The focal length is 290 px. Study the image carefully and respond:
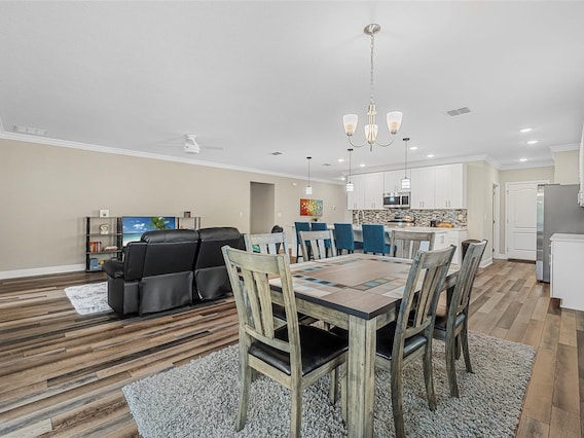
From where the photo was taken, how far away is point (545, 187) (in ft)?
16.2

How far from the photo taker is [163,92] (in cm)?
327

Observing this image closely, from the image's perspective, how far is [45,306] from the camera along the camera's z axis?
3611 mm

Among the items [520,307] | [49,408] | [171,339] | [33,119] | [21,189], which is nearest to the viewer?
[49,408]

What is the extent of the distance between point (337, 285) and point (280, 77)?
215 centimetres

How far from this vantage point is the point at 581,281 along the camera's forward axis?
3567 mm

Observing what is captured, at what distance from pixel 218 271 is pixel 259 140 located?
2.60 metres

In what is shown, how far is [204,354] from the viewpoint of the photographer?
8.01ft

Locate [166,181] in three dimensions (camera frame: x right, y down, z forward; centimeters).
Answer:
(-296, -88, 682)

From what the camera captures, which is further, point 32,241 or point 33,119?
point 32,241

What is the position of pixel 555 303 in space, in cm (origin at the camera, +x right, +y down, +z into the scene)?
(356, 115, 383)

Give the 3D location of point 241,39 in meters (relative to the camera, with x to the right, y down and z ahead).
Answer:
(-0.40, -1.40, 2.26)

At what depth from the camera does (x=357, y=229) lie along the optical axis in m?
5.43

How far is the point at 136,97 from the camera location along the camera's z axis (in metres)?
3.43

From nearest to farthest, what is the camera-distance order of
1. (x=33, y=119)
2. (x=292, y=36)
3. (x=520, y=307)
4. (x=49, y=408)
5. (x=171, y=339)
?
(x=49, y=408) → (x=292, y=36) → (x=171, y=339) → (x=520, y=307) → (x=33, y=119)

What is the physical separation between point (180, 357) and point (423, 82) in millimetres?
3430

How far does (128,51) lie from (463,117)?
13.2ft

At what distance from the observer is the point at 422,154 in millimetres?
6301

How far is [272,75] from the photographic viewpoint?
2826mm

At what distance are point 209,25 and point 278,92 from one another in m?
1.19

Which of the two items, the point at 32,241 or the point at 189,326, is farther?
the point at 32,241

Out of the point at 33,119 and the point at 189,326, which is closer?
the point at 189,326

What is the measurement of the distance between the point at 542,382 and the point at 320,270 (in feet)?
5.77
